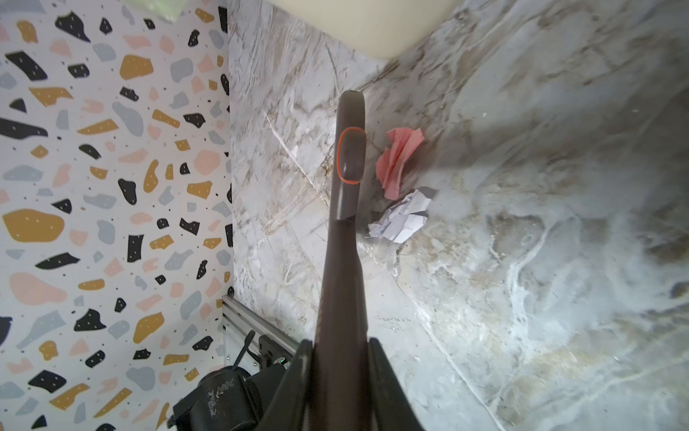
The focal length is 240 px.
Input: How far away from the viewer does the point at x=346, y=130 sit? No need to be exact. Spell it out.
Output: fourteen centimetres
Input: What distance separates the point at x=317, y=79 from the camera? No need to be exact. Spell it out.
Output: thirty-three centimetres
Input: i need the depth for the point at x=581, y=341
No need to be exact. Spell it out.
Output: fifteen centimetres
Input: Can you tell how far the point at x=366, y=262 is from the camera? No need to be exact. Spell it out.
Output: twenty-eight centimetres
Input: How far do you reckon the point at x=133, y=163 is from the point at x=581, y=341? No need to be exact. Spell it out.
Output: sixty-nine centimetres
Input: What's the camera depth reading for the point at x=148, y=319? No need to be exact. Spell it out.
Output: fifty-two centimetres
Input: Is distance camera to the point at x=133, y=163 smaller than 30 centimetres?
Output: no
